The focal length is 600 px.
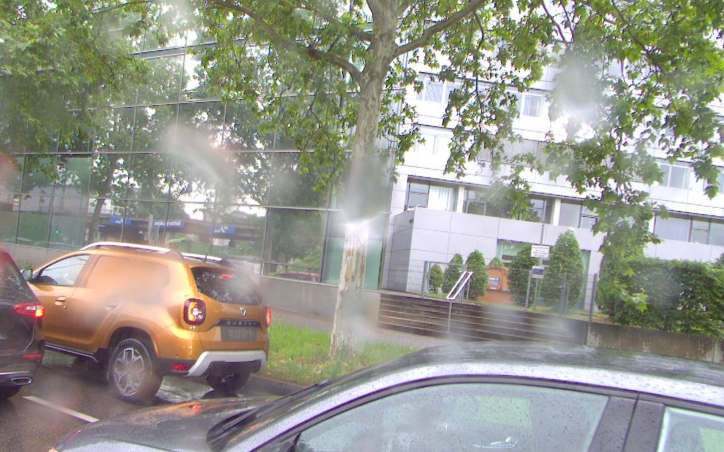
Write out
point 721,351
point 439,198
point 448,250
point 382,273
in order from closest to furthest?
point 721,351 < point 382,273 < point 448,250 < point 439,198

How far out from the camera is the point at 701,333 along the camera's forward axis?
15.7 metres

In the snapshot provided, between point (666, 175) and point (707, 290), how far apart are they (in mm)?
6993

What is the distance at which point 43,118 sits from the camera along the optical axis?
17806mm

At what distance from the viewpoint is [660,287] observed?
16.0 m

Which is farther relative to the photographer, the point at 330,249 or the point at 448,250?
the point at 448,250

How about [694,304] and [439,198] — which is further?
[439,198]

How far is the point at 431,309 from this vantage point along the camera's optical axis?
19728 mm

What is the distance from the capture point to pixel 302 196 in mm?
28908

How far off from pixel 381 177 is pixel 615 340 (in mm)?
7799

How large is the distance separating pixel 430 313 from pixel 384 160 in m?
7.24

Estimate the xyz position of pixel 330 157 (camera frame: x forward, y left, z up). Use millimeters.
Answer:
(12200, 648, 1329)

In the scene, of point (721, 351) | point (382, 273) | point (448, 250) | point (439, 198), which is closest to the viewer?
point (721, 351)

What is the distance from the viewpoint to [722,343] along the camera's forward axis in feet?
49.9

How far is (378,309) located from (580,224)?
107 feet

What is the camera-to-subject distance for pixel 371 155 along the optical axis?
393 inches

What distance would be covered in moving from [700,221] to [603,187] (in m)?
47.0

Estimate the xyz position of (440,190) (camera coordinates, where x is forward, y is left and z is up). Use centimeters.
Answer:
(4646, -589, 252)

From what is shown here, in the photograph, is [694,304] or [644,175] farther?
[694,304]

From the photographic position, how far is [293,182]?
30.1 metres

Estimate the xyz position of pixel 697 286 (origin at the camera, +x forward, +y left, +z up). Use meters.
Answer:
(15.74, -8.40, -1.51)

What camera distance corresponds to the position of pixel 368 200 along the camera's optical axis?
10023mm

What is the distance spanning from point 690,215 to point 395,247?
23162 millimetres
